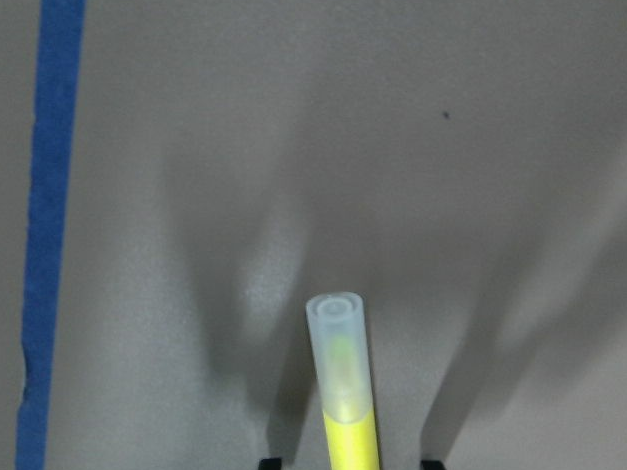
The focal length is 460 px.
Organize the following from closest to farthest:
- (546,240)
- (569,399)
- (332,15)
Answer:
(332,15), (546,240), (569,399)

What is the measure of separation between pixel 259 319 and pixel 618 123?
0.109m

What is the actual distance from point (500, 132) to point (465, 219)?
0.079 feet

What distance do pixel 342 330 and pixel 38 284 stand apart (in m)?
0.090

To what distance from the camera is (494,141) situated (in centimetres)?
11.7

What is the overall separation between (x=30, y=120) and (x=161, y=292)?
0.057 metres

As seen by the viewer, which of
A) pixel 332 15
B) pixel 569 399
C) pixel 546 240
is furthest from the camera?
pixel 569 399

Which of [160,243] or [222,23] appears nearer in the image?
[222,23]

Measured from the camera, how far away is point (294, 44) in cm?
10.9

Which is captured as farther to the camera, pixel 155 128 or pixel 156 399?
pixel 156 399

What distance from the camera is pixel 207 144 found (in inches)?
4.67

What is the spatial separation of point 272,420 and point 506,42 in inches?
5.14

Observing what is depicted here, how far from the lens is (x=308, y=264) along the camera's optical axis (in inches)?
5.18

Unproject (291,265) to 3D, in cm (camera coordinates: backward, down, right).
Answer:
(-13.2, 0.9, -0.6)

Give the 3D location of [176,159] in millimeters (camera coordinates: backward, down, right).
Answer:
(-120, -20, -36)

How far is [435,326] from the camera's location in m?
0.139

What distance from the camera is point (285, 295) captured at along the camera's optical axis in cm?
13.6

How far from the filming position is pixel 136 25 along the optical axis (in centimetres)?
10.8

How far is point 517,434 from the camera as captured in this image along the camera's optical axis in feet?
0.507

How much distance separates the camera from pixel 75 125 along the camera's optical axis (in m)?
0.117

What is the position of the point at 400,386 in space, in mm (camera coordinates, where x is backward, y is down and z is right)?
(-147, 48, 28)

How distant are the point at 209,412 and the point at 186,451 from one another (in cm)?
2.0

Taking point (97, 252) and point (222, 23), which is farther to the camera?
point (97, 252)
